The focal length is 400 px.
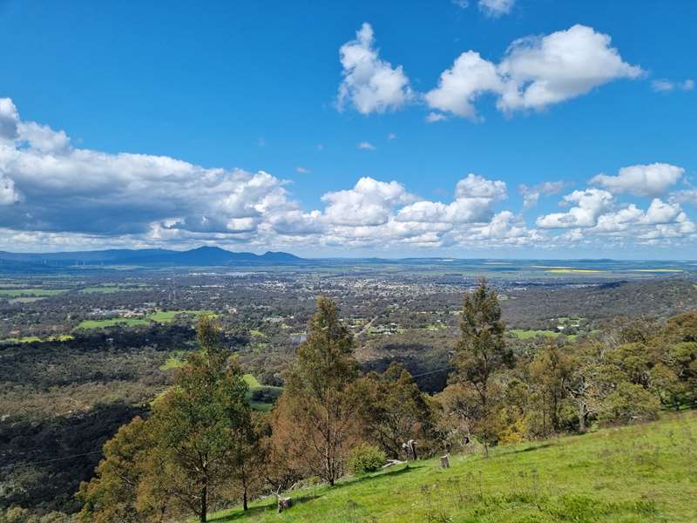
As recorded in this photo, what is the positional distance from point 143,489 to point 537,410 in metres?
38.4

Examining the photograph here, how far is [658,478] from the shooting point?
14.0 meters

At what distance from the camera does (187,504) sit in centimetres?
2469

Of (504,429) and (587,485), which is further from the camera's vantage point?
(504,429)

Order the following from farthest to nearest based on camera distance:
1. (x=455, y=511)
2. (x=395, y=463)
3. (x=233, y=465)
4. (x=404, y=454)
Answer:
(x=404, y=454)
(x=395, y=463)
(x=233, y=465)
(x=455, y=511)

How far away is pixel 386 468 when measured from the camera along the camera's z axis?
29812 millimetres

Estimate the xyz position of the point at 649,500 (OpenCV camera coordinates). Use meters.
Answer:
(8.49, 6.75, 11.38)

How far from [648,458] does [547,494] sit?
6633 mm

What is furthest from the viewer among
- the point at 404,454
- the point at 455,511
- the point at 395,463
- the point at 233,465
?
the point at 404,454

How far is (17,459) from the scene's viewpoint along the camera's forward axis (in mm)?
70500

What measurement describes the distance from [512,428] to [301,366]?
3222cm

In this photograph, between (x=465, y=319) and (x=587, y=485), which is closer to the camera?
(x=587, y=485)

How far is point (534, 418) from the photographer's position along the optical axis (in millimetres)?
42625

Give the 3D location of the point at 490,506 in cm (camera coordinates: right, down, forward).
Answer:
(435, 750, 1239)

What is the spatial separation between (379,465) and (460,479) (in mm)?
13450

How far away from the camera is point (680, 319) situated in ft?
198

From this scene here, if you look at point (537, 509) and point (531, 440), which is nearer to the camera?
point (537, 509)

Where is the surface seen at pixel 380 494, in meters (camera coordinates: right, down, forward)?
(1.41, 10.36, 17.94)

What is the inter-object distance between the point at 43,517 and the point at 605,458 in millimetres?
58733

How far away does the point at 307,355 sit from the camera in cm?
2553

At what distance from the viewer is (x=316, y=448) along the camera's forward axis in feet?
91.5

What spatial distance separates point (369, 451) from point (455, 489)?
15841 millimetres

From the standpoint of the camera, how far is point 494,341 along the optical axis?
85.4 feet
